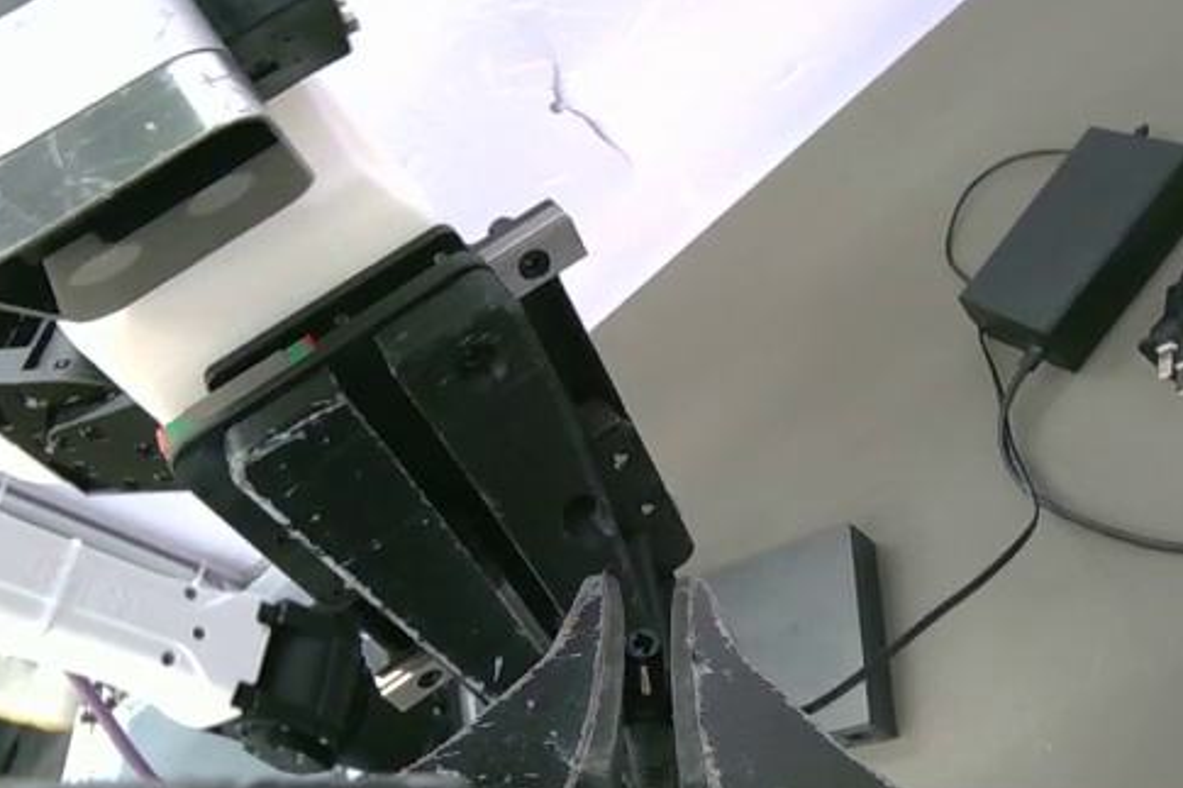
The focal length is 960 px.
If the picture were flipped upside down, would the plug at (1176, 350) be below the power adapter?
Answer:
no
Does the left half of the photo contain less or more of the plug than the right half?
Answer:
less
Which way, right or left, should you tell someone standing in front of the camera and facing it to turn so the power adapter is straight ahead?
Answer:
left
